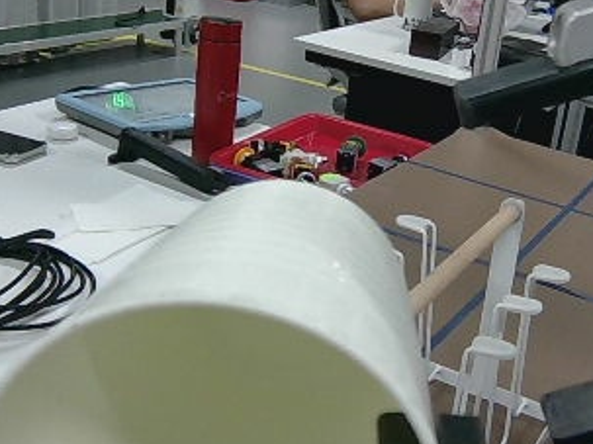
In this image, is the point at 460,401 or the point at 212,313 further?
the point at 460,401

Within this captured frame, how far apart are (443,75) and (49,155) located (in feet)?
3.140

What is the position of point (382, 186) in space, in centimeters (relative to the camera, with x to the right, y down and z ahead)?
(11.3, -4.6, 118.6)

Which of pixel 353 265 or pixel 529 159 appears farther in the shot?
pixel 529 159

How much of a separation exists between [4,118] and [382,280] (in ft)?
4.644

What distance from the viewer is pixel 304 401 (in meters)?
0.211

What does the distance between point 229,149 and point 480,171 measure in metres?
0.373

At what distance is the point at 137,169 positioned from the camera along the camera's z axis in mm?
1360

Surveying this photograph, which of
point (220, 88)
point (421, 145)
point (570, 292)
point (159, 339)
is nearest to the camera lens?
point (159, 339)

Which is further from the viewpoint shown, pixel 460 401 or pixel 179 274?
pixel 460 401

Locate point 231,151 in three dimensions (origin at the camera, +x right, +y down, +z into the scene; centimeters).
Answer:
(-9.6, -10.5, 136.1)

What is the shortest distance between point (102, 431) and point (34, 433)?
1.9cm

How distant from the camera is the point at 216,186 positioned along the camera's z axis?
4.218ft

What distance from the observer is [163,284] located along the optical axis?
155mm

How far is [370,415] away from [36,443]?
6.9cm

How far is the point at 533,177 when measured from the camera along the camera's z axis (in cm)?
127.8

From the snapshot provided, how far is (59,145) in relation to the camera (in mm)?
1421

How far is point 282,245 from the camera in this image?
173 millimetres

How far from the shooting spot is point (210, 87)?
4.415ft

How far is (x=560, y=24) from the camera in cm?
19.9

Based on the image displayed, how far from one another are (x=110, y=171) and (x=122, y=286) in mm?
1207

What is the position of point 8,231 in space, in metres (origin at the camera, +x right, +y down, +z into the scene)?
(-0.346, 0.010, 1.136)

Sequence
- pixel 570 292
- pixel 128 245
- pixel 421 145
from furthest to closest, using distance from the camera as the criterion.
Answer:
pixel 421 145 > pixel 128 245 > pixel 570 292
